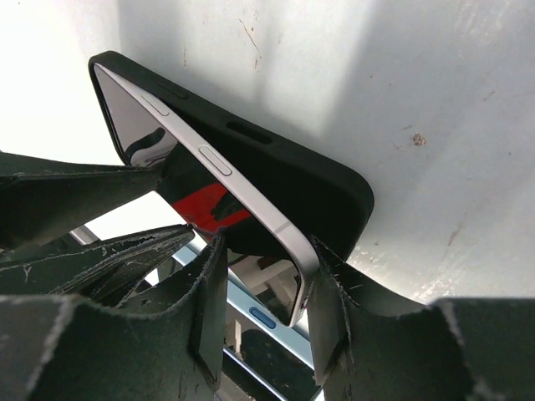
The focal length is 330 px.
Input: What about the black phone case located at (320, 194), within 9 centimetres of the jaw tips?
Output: Yep
